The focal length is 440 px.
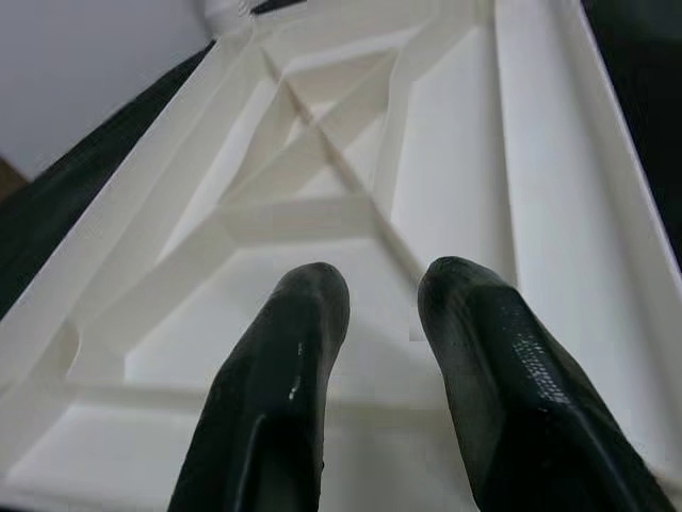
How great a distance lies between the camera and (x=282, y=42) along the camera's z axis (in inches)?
12.63

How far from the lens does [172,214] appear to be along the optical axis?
0.225 metres

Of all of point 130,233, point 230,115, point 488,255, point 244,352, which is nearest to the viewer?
point 244,352

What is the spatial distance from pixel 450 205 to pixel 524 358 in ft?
0.364

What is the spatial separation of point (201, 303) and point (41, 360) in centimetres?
6.4

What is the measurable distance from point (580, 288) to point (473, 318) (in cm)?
7.2

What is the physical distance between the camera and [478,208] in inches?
6.30

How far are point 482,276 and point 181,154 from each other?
0.215 m

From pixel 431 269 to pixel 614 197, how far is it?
0.263ft

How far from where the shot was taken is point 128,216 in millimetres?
216

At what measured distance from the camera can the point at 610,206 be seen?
13.8 cm

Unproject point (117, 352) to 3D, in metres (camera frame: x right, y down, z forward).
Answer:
(-0.092, 0.040, 0.175)

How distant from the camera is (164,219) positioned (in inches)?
8.73

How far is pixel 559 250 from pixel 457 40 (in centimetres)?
16.8

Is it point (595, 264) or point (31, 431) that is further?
point (31, 431)

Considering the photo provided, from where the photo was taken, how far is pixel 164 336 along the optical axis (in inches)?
7.14

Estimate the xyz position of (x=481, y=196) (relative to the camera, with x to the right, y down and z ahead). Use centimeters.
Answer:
(5.1, -2.1, 16.3)

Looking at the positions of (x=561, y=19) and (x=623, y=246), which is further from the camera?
(x=561, y=19)

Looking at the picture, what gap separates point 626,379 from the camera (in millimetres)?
105

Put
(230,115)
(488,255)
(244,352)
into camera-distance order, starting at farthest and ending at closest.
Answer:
(230,115), (488,255), (244,352)

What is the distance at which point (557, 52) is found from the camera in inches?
7.91

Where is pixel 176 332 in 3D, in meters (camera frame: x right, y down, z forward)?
(-0.070, 0.033, 0.181)

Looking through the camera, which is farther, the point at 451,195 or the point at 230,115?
the point at 230,115
